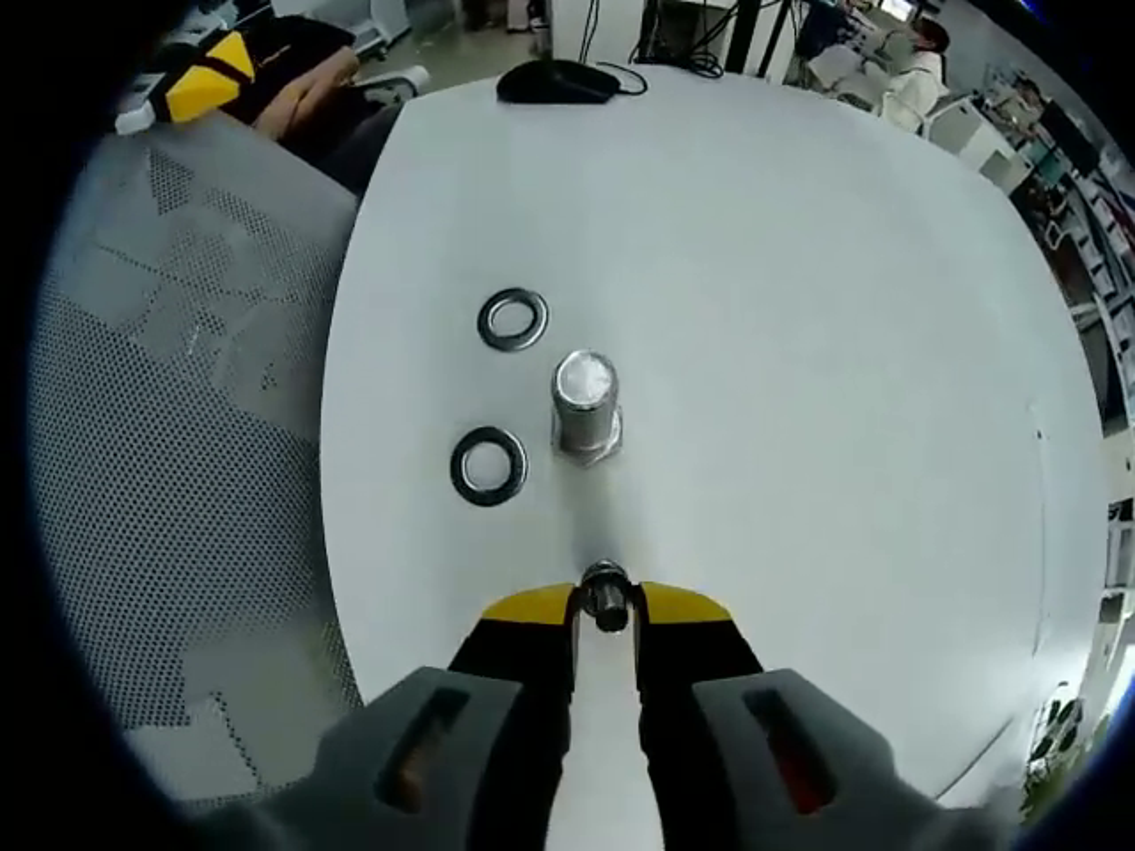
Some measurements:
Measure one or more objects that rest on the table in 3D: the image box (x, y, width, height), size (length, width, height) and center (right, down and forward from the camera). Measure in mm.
silver metal bolt: [552, 349, 70, 117]; [22, 22, 68]; [8, 0, 133] mm

